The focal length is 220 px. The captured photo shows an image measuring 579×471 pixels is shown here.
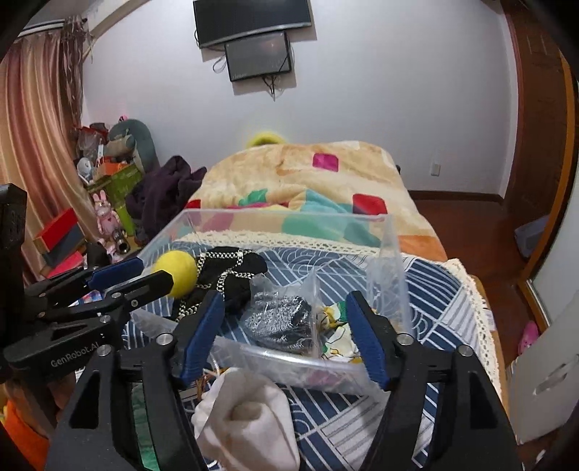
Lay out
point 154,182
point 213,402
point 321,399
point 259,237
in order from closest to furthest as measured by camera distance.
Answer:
point 213,402, point 321,399, point 259,237, point 154,182

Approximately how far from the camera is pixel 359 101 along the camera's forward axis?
118.4 centimetres

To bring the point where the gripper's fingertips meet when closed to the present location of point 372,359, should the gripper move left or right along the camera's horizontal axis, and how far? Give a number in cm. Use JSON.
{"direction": "right", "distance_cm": 3.4}

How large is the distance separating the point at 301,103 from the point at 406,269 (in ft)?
4.460

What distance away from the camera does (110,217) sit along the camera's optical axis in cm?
86.6

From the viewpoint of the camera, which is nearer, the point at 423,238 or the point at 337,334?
the point at 337,334

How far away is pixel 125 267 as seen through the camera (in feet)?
0.533

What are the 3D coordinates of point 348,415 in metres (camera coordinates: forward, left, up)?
(0.130, -0.051, -0.135)

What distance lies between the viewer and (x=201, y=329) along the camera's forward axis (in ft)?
0.269

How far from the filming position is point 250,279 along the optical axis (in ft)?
0.704

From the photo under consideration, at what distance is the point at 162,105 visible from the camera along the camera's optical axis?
127.2cm

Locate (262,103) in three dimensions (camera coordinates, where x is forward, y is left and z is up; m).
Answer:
(1.262, 0.133, 0.898)

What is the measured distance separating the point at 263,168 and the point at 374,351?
691mm

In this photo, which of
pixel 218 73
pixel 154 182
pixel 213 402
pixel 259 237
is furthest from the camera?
pixel 218 73

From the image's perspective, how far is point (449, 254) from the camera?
1042mm

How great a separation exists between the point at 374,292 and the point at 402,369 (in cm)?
17.8

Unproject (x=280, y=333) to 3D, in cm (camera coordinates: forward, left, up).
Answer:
(15.7, 0.2, -6.9)

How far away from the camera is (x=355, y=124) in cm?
128.3

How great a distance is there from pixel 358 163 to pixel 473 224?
1.278 m

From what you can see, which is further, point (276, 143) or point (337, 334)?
point (276, 143)

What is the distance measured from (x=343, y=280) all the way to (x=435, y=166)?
1.673m

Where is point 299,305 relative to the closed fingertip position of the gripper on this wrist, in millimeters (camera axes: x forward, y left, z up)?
(35, -11, -13)

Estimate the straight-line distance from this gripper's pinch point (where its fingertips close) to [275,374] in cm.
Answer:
6.0

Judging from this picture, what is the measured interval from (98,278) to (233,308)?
0.133 metres

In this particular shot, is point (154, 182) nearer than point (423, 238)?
No

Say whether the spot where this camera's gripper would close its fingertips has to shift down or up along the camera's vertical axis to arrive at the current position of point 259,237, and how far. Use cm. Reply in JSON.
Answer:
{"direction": "up", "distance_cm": 4.1}

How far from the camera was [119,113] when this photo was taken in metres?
1.282
